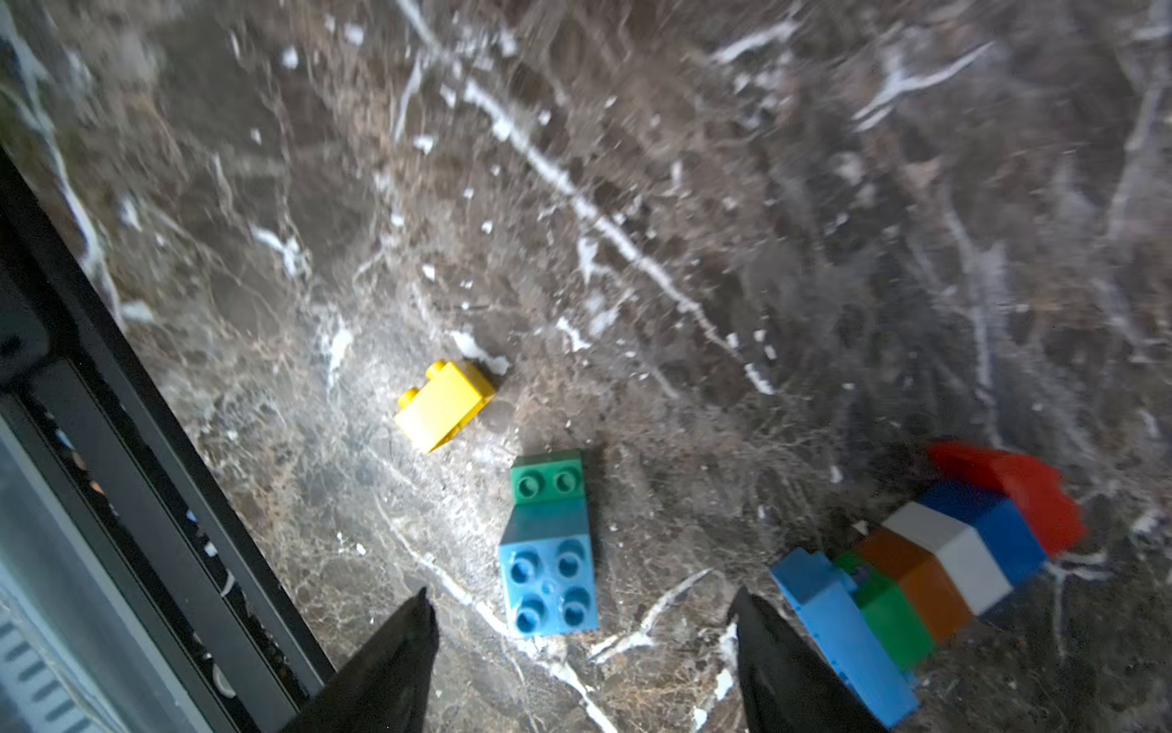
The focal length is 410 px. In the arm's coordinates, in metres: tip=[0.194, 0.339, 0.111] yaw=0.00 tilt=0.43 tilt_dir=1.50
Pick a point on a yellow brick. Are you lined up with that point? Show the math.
Yellow brick: at (443, 404)
Where the gripper would land: (578, 523)
Offset right in the image ≈ -0.054 m
Offset up in the image ≈ 0.038 m
Image right, in the arm's axes = (cos(yaw), sin(yaw)) = (cos(0.00), sin(0.00)) = (1.000, 0.000)
Image up, in the arm's axes = (-sin(yaw), cos(yaw)) = (0.000, 1.000)
Move = offset right × image right + offset up × image up = -0.054 × (1.000, 0.000) + 0.038 × (0.000, 1.000) = (-0.054, 0.038) m
New position = tip + move = (0.194, 0.339) + (-0.054, 0.038) = (0.140, 0.377) m
Distance to move = √((-0.054)² + 0.038²) = 0.066 m
Lined up (within 0.02 m)? 0.066 ≥ 0.02, so no
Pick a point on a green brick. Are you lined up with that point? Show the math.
Green brick: at (549, 485)
Where the gripper would land: (578, 523)
Offset right in the image ≈ -0.012 m
Offset up in the image ≈ 0.004 m
Image right, in the arm's axes = (cos(yaw), sin(yaw)) = (cos(0.00), sin(0.00)) = (1.000, 0.000)
Image up, in the arm's axes = (-sin(yaw), cos(yaw)) = (0.000, 1.000)
Move = offset right × image right + offset up × image up = -0.012 × (1.000, 0.000) + 0.004 × (0.000, 1.000) = (-0.012, 0.004) m
New position = tip + move = (0.194, 0.339) + (-0.012, 0.004) = (0.182, 0.343) m
Distance to move = √((-0.012)² + 0.004²) = 0.013 m
Lined up (within 0.02 m)? 0.013 < 0.02, so yes
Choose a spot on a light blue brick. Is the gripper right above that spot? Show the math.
Light blue brick: at (551, 587)
Where the gripper would land: (578, 523)
Offset right in the image ≈ -0.010 m
Offset up in the image ≈ -0.019 m
Image right, in the arm's axes = (cos(yaw), sin(yaw)) = (cos(0.00), sin(0.00)) = (1.000, 0.000)
Image up, in the arm's axes = (-sin(yaw), cos(yaw)) = (0.000, 1.000)
Move = offset right × image right + offset up × image up = -0.010 × (1.000, 0.000) + (-0.019) × (0.000, 1.000) = (-0.010, -0.019) m
New position = tip + move = (0.194, 0.339) + (-0.010, -0.019) = (0.184, 0.320) m
Distance to move = √((-0.010)² + (-0.019)²) = 0.021 m
Lined up (within 0.02 m)? 0.021 ≥ 0.02, so no
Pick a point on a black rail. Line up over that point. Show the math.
Black rail: at (146, 443)
Where the gripper would land: (578, 523)
Offset right in the image ≈ -0.204 m
Offset up in the image ≈ 0.018 m
Image right, in the arm's axes = (cos(yaw), sin(yaw)) = (cos(0.00), sin(0.00)) = (1.000, 0.000)
Image up, in the arm's axes = (-sin(yaw), cos(yaw)) = (0.000, 1.000)
Move = offset right × image right + offset up × image up = -0.204 × (1.000, 0.000) + 0.018 × (0.000, 1.000) = (-0.204, 0.018) m
New position = tip + move = (0.194, 0.339) + (-0.204, 0.018) = (-0.010, 0.357) m
Distance to move = √((-0.204)² + 0.018²) = 0.205 m
Lined up already (within 0.02 m)? 0.205 ≥ 0.02, so no
